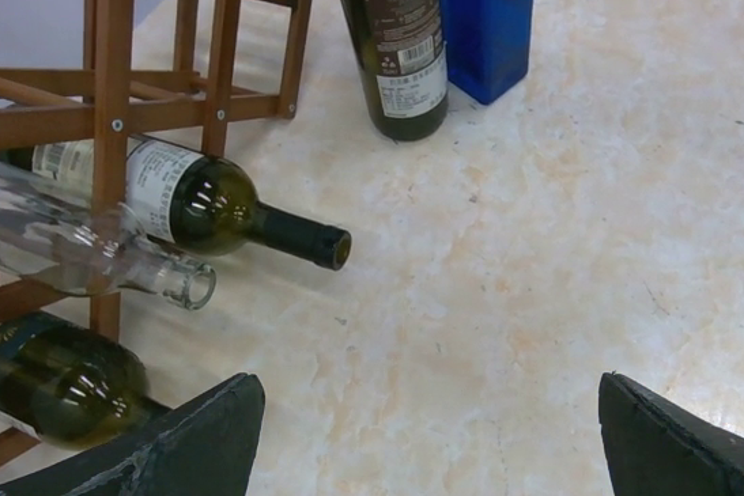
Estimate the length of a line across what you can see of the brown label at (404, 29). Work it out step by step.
Physical size ≈ 5.1 cm
Edges: (373, 32), (439, 26)
Apparent size = √((439 − 373)² + (32 − 26)²) = 66 px
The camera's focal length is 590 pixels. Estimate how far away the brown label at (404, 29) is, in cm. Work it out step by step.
Distance from the camera = focal length × physical size / apparent size = 590 × 5.1 / 66 = 45.6 cm
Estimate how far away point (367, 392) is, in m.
0.447
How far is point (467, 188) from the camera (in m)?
0.514
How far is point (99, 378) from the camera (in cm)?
36.3
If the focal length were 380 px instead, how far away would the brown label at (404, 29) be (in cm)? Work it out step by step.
Distance from the camera = focal length × physical size / apparent size = 380 × 5.1 / 66 = 29.4 cm
